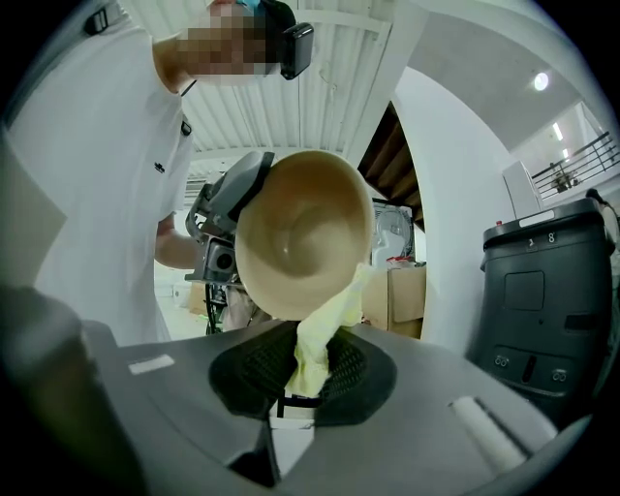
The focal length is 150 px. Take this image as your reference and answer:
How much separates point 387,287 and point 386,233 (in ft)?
3.167

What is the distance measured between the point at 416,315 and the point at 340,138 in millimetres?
2174

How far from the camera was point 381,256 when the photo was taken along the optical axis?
1399mm

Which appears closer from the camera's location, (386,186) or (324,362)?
(324,362)

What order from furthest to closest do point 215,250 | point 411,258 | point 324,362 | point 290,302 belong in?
1. point 411,258
2. point 215,250
3. point 290,302
4. point 324,362

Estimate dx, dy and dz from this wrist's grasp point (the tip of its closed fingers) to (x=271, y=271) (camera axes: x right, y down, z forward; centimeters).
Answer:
(-2.6, -2.9, 2.2)

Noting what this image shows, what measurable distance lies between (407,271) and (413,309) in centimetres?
19.1

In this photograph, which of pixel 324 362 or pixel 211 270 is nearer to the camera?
pixel 324 362

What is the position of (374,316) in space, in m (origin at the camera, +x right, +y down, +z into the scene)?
(0.377, 0.408, 0.744)

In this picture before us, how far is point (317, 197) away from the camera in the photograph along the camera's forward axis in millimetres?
117

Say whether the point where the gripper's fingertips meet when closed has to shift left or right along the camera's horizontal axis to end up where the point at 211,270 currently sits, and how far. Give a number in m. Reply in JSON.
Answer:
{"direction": "left", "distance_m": 0.099}

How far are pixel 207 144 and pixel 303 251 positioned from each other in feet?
9.970

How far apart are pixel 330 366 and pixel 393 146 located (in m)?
2.171

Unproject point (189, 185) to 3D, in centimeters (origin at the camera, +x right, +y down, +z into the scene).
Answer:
(-282.5, -141.5, 275.4)

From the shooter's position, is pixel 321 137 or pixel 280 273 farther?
pixel 321 137

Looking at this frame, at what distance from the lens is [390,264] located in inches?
43.32

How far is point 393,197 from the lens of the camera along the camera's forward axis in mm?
2112

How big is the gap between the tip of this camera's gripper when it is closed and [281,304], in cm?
1.6

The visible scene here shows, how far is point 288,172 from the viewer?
107 millimetres

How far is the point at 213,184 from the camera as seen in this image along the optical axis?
0.141 metres

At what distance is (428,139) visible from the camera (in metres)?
0.647

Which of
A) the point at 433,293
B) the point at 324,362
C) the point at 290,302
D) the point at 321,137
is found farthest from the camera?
the point at 321,137

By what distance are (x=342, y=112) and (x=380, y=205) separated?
1201 mm

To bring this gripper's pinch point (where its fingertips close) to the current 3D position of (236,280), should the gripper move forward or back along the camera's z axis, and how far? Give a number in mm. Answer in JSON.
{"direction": "forward", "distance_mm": 65}

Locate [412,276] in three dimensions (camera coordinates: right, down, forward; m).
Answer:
(0.517, 0.158, 0.630)

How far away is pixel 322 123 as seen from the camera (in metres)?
1.544

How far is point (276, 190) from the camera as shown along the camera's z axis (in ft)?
0.388
